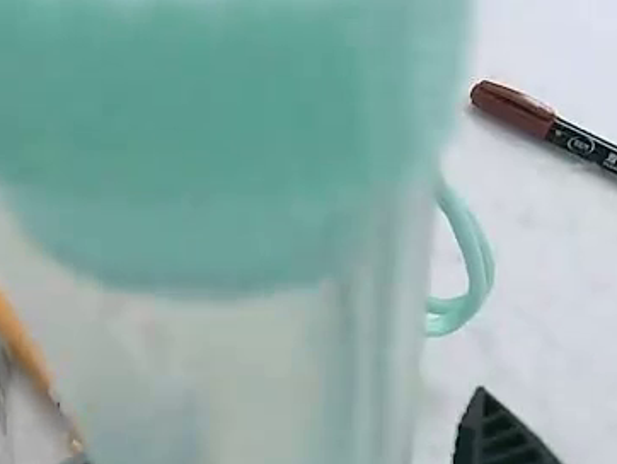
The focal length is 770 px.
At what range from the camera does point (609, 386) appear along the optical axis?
24.8 cm

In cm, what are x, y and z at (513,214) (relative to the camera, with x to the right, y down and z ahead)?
(7.6, -0.6, 29.7)

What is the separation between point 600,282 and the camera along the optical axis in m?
0.274

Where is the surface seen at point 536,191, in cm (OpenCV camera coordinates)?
(8.6, -1.5, 30.5)

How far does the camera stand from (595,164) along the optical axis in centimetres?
31.5

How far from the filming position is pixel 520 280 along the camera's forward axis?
0.275 metres

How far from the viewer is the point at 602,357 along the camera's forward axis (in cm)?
25.5

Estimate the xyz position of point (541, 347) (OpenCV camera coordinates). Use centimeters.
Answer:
(7.5, 3.8, 25.7)

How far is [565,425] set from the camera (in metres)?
0.240

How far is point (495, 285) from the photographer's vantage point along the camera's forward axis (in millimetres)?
279

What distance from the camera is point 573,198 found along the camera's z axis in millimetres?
302

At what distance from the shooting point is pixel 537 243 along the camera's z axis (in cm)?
28.7
